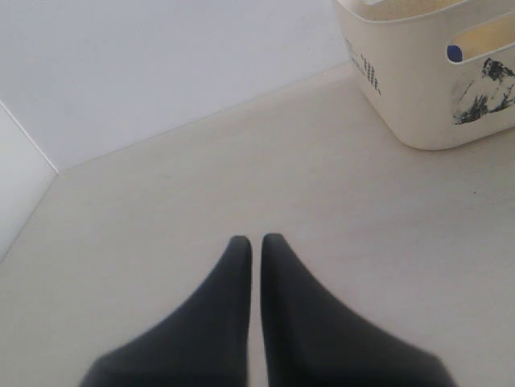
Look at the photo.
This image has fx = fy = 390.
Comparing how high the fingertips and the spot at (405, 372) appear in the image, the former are higher.
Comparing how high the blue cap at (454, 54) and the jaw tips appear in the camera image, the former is higher.
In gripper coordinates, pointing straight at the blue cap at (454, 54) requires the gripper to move up.
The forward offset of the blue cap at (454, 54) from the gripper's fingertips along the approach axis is 0.27 meters.
